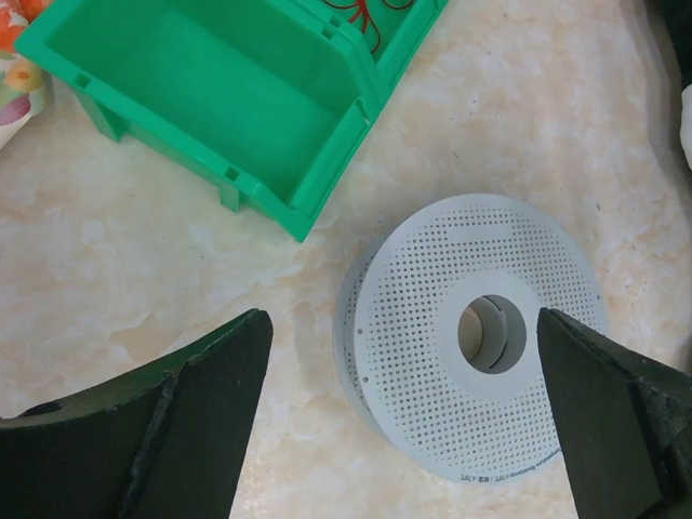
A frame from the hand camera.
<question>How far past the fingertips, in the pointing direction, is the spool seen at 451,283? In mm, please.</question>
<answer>112 mm</answer>
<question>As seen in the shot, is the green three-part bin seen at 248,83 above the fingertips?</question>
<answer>yes</answer>
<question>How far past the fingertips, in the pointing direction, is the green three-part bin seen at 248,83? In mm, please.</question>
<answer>249 mm</answer>
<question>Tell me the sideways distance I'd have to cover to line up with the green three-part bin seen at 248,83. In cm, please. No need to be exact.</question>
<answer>12 cm to the left</answer>
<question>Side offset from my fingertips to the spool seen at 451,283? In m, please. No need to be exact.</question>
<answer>0.03 m to the right</answer>
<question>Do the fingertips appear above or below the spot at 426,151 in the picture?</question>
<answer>below</answer>
